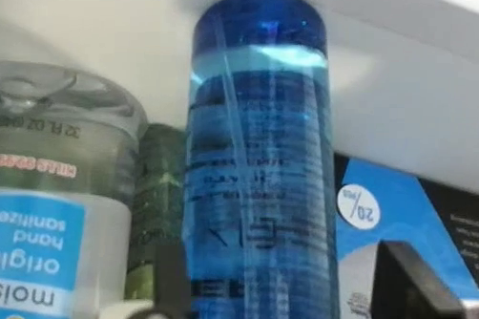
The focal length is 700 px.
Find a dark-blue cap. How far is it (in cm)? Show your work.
Position in the image: (261, 17)
Opposite edges: (198, 23), (322, 21)
Span in pixels = √((322 − 198)² + (23 − 21)²) = 124 px
Physical span ≈ 4.1 cm
Depth = focal length × physical span / span in pixels = 700 × 4.1 / 124 = 23.1 cm
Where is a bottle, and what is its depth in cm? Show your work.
Position in the image: (257, 189)
Opposite edges: (184, 218), (333, 211)
Span in pixels = √((333 − 184)² + (218 − 211)²) = 149 px
Physical span ≈ 4.4 cm
Depth = focal length × physical span / span in pixels = 700 × 4.4 / 149 = 20.7 cm
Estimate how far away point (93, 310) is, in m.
0.229
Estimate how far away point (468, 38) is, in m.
0.245
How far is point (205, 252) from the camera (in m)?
0.197
